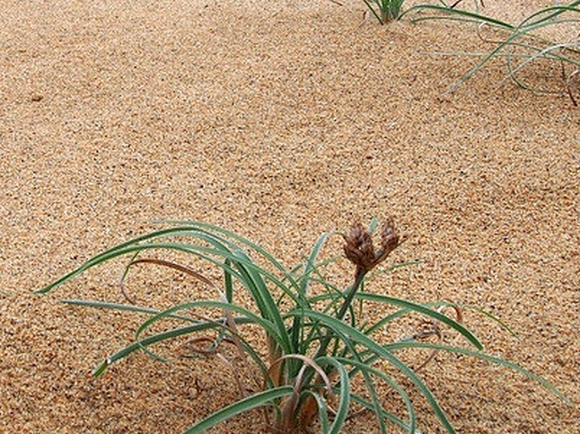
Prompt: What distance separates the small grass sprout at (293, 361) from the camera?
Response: 48.0 centimeters.

